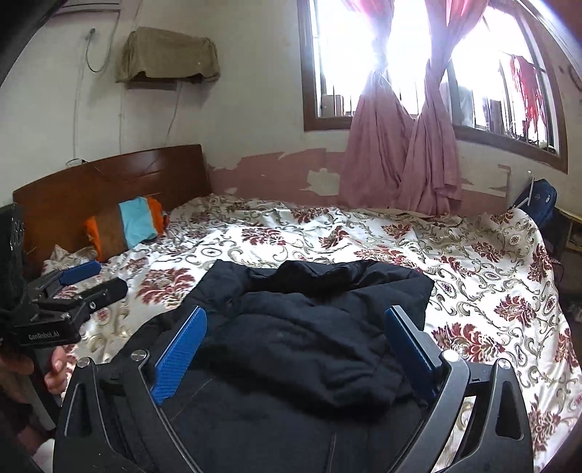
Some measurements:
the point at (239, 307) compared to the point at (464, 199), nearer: The point at (239, 307).
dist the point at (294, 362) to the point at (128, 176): 1.410 m.
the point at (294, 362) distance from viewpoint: 0.246 m.
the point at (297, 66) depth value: 1.075 m.
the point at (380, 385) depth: 0.227 m.
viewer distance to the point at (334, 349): 0.264 m.
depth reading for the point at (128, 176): 1.058 m.
